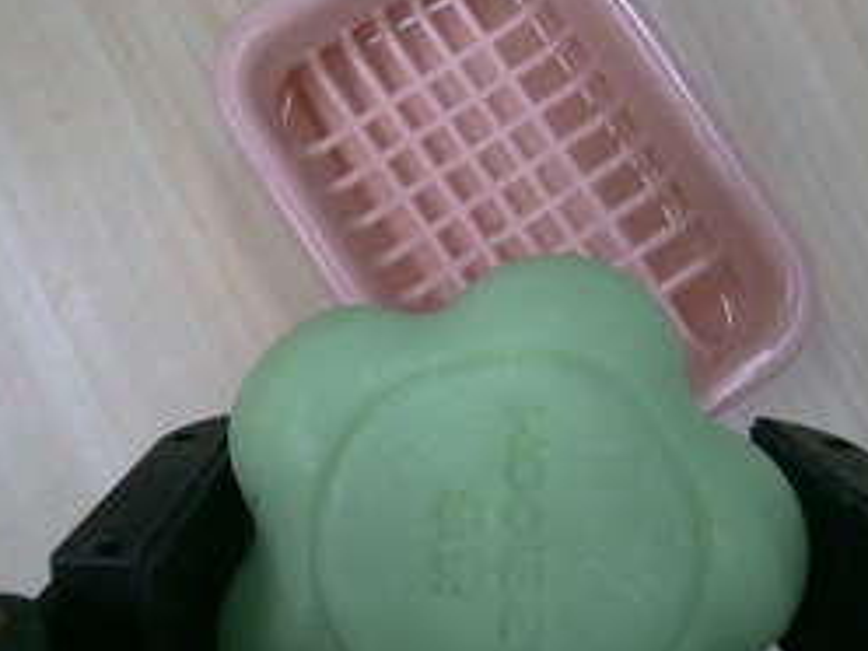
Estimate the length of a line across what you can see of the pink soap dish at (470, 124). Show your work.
Real size ≈ 12.0 cm
Edge pixels: (220, 68), (791, 235)
Size in the image = √((791 - 220)² + (235 - 68)²) = 595 px
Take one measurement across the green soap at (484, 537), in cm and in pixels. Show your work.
Real size ≈ 5.6 cm
Edge pixels: (258, 526), (804, 553)
Size in the image = √((804 - 258)² + (553 - 526)²) = 547 px
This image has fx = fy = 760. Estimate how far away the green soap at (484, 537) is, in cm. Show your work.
Distance from the camera = focal length · real size / size in the image = 760 · 5.6 / 547 = 7.8 cm
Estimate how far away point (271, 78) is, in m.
0.16
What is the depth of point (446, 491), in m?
0.07
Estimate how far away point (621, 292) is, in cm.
7.8
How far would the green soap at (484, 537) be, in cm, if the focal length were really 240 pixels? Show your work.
Distance from the camera = focal length · real size / size in the image = 240 · 5.6 / 547 = 2.5 cm
